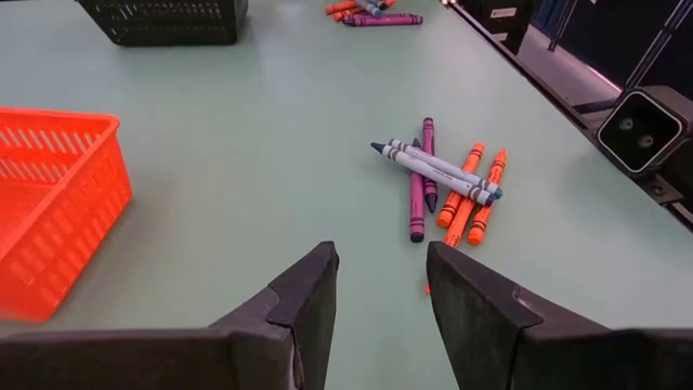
> If you stood in front of the camera facing into its lens, which hand would be on the side of the orange crayon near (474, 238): left or right?
left
> Does the left side of the frame lie nearer to the orange crayon than the right side does?
no
